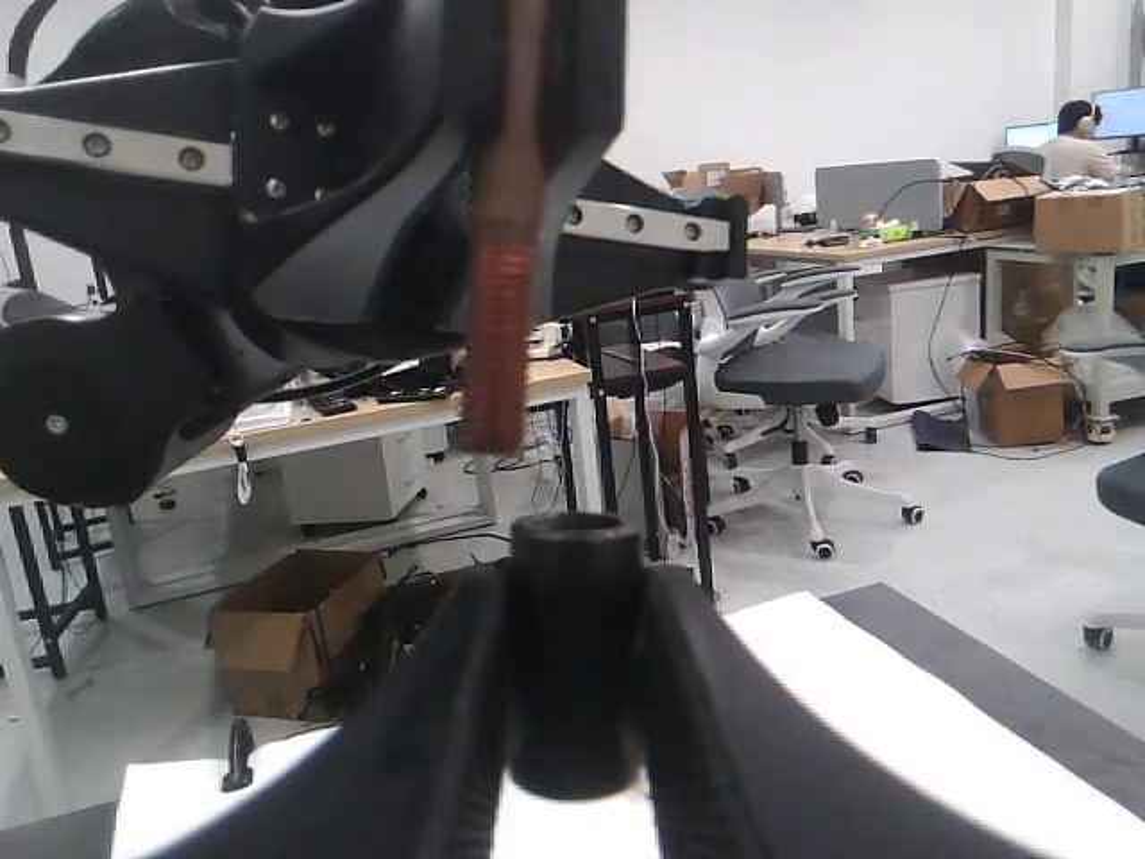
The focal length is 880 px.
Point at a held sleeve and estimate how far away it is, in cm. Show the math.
Position in the image: (576, 654)
Opposite edges: (576, 512), (576, 799)
Span in the image = 799 - 512 = 287 px
True span ≈ 3.4 cm
Depth = focal length · true span / span in the image = 880 · 3.4 / 287 = 10.4 cm
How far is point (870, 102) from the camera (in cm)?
468.9
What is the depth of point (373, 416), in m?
1.699
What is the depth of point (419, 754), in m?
0.074
